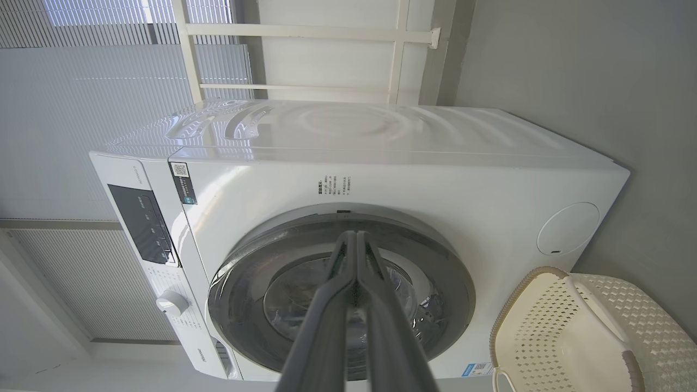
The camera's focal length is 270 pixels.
From the camera's viewpoint, is the spot at (564,94) closer in than the spot at (347,226)?
Answer:
nope
What is the true 3D distance from the spot at (490,89) to the spot at (564,94), in mm?
Answer:
approximately 279 mm
Depth estimate for the spot at (490,89), please. (Unit: mm)
Answer:
approximately 775 mm
Report the depth value at the spot at (569,41). (Unit: mm)
Answer:
approximately 508 mm
Can you tell me which is farther away, the spot at (117,275) or the spot at (435,214)?
Answer:
the spot at (117,275)
Where along the depth axis is the spot at (634,193), counting from the camera, in mm?
Answer:
approximately 387 mm
